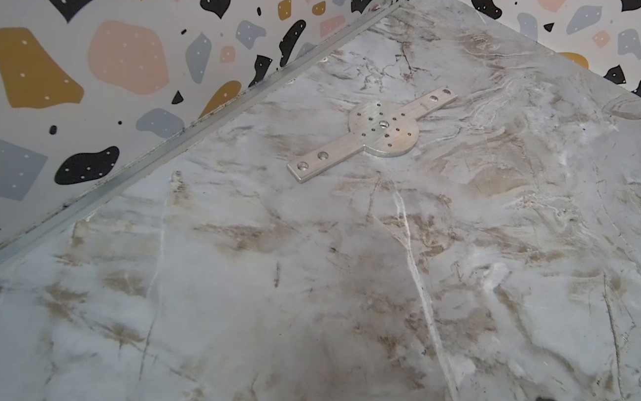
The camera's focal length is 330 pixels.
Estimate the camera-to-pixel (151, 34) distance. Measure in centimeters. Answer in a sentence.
In camera coordinates, pixel (151, 34) has a depth of 30.1 centimeters.

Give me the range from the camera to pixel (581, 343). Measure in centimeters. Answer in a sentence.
The distance between the lens and pixel (581, 343) is 19.9 centimeters.

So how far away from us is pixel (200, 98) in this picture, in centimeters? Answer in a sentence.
Pixel (200, 98) lies at roughly 36.6 centimeters from the camera.

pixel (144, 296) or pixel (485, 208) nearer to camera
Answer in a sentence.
Of pixel (144, 296) and pixel (485, 208), the shallower in depth is pixel (144, 296).

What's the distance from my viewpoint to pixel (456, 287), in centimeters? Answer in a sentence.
Measured from the camera, pixel (456, 287) is 22.3 centimeters away.

